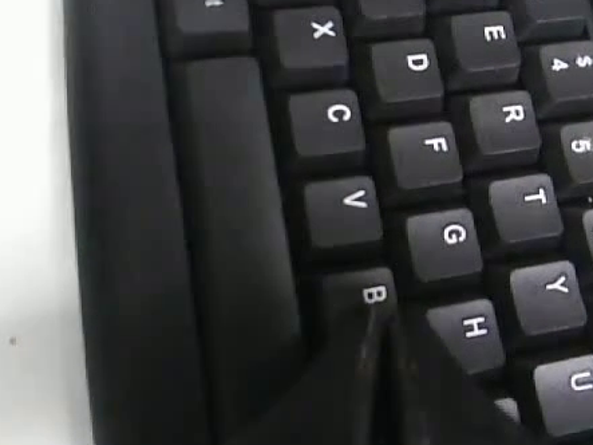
Query: The keyboard at (437,121), relative to the gripper: left side or right side?
Result: Right, as far as I can tell.
Query: From the tips of the fingers, how far forward along the approach axis is the keyboard at (437,121) in centimeters?
Result: About 3.6 cm.
Query: To center the gripper's aim on the keyboard at (437,121), which vertical direction in the camera picture?
Result: The gripper should go up.
